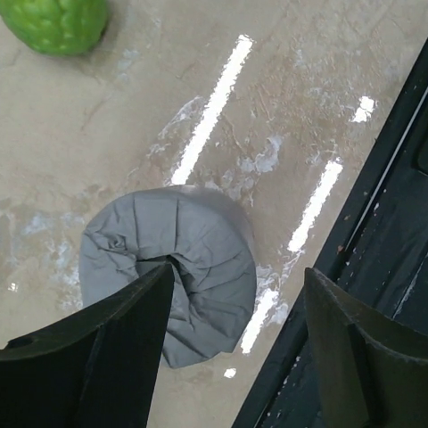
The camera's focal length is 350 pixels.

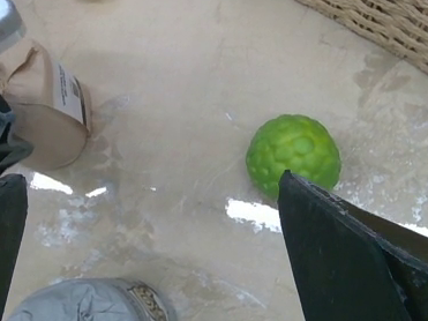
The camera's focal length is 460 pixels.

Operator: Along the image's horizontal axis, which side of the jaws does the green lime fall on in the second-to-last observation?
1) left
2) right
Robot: 1
